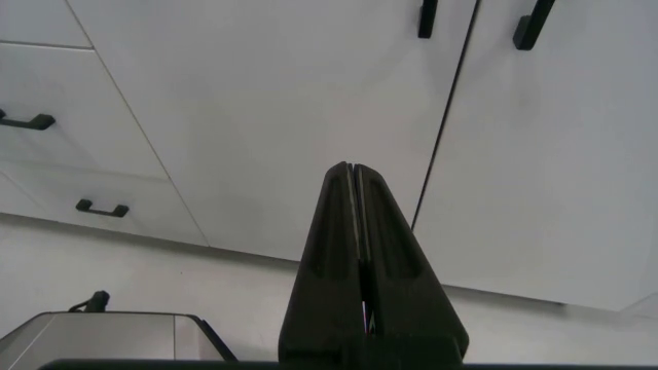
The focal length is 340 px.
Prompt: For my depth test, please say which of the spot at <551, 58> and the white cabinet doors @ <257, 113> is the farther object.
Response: The white cabinet doors @ <257, 113>.

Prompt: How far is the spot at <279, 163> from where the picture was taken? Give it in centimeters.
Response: About 46.3 cm.

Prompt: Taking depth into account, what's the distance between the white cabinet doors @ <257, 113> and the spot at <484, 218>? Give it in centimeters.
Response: About 34.7 cm.

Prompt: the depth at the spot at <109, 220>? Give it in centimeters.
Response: About 68.0 cm.

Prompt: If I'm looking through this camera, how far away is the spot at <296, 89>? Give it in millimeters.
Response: About 367 mm.

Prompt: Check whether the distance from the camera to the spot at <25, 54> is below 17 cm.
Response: No.

